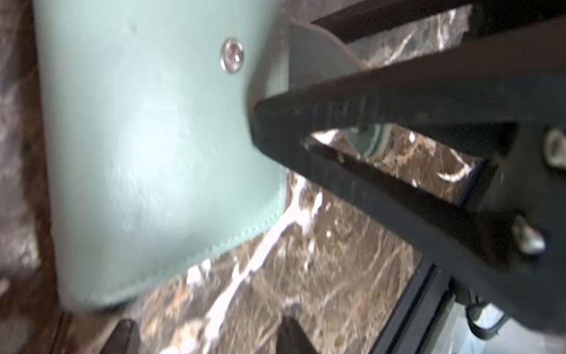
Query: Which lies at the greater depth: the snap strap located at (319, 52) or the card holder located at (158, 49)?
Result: The snap strap
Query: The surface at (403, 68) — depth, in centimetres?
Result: About 9.1 centimetres
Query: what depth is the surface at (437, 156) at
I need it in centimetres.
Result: About 26.9 centimetres
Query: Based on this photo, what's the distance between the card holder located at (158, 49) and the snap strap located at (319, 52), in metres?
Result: About 0.058 metres
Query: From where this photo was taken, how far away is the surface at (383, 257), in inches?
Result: About 9.0 inches
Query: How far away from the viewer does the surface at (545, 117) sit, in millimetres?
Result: About 79 millimetres
